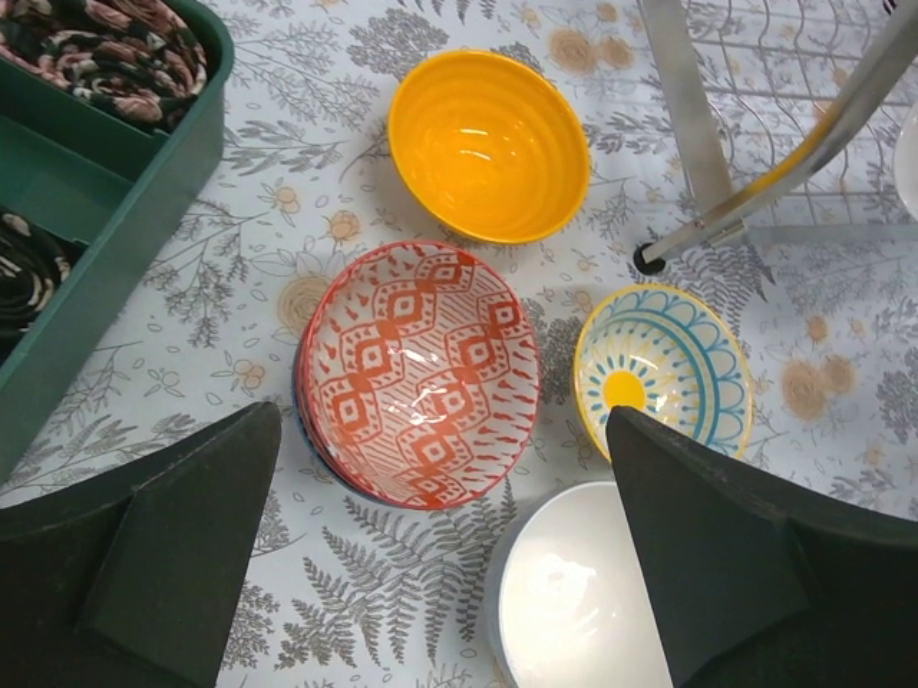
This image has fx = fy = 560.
For alignment with the yellow bowl at 485,136, would you move the gripper left or right?
=> right
Estimate how far from the lens the yellow bowl at 485,136 is.
=> 14.4 in
How far should the hand move laterally to line up with the green tray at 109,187?
=> left: 7.3 in
Side offset from my fingertips to the white bowl at 571,622?
=> right: 2.9 in
Along the gripper's pointing direction, how far is the fingertip plane from the white bowl at 571,622?
=> 0.2 in
In a straight line, how far is the red-patterned bowl at 419,359 from the fingertips?
=> 5.7 in
